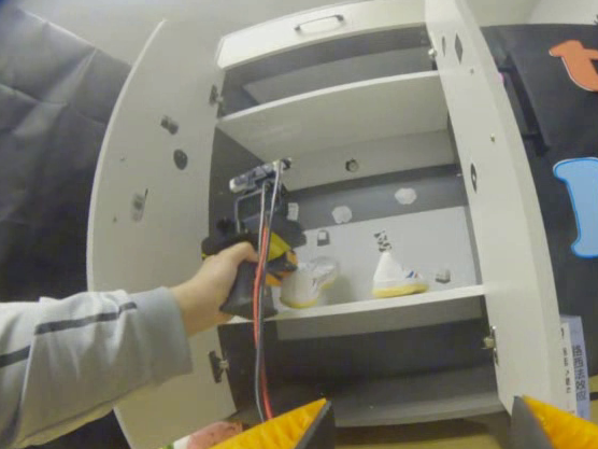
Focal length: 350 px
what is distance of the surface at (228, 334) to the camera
about 634 millimetres
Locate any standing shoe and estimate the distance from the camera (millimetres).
(394, 276), 498 millimetres
